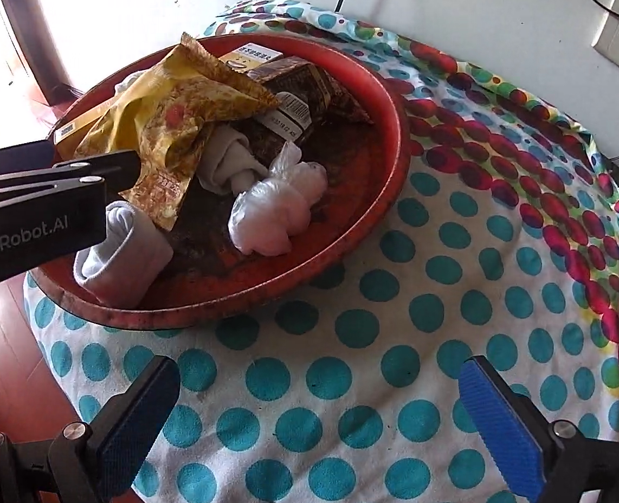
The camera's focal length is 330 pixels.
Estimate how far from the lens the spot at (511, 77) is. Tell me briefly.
It's about 323 mm away.
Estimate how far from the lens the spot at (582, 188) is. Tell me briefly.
It's about 256 mm away.
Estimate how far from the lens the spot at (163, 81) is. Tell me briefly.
It's about 194 mm away.
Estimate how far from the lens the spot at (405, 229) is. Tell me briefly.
It's about 226 mm away.
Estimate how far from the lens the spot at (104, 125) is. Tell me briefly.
It's about 204 mm away.
